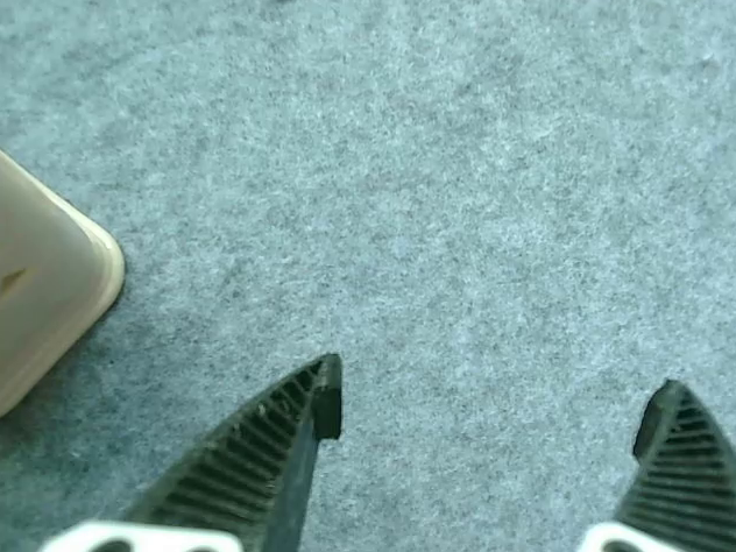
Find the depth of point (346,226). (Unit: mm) The depth is 192 millimeters.
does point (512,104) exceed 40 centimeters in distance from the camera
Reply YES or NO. NO
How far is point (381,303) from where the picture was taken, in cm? Roughly 18.5 centimeters from the viewpoint.
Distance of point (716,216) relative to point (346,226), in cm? That's roughly 15.0 centimeters.
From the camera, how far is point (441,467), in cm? Close to 17.3 centimeters.
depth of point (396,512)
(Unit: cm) 16.8 centimeters, roughly.
